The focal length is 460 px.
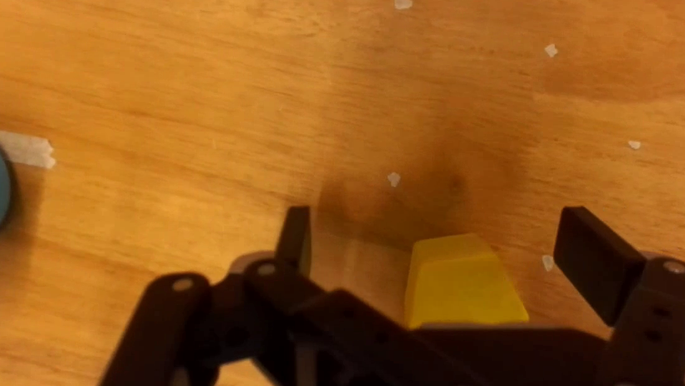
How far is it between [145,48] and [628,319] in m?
0.217

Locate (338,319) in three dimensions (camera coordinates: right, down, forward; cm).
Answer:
(-0.1, 2.4, 8.8)

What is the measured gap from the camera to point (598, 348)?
3.41 inches

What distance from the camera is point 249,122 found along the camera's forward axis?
0.214 metres

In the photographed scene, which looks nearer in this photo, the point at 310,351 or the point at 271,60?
the point at 310,351

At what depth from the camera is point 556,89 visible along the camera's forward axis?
7.71 inches

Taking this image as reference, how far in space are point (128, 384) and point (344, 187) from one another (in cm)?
14.0

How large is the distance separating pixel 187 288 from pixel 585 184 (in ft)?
0.559

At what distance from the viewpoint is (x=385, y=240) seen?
20.9 cm

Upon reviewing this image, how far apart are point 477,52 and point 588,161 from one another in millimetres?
67

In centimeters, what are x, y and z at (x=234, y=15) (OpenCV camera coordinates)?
(-5.0, -8.1, 21.0)

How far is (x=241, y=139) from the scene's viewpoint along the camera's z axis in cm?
21.5

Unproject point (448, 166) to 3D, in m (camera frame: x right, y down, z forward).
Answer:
(0.048, -0.012, 0.203)

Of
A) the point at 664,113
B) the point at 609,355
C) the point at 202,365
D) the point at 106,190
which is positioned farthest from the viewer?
the point at 106,190

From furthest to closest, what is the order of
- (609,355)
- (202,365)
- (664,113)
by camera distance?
(664,113) → (202,365) → (609,355)

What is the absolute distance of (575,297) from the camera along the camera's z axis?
0.654 ft

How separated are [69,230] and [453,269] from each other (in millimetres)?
183

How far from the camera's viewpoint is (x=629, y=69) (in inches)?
7.55

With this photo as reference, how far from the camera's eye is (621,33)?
19.1 cm

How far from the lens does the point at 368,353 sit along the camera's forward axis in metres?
0.079

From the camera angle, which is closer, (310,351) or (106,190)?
(310,351)

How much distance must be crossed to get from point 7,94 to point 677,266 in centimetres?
27.8
